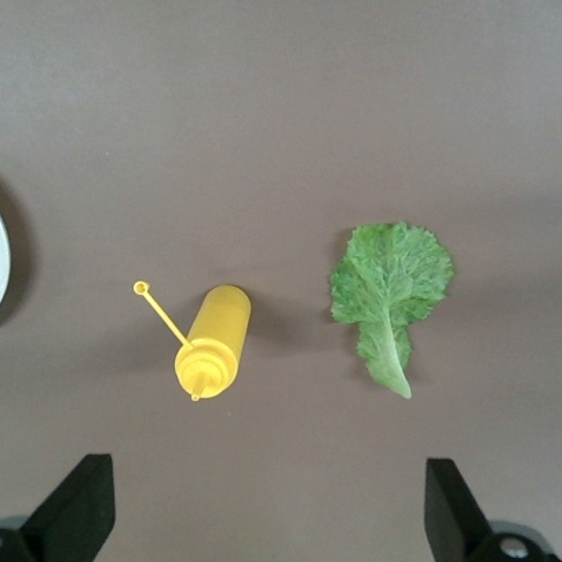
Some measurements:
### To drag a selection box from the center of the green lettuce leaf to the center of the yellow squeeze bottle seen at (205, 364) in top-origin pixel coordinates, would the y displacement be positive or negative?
positive

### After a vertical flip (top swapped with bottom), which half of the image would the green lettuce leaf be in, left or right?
right

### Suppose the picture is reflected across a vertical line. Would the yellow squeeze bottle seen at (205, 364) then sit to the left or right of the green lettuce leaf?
right

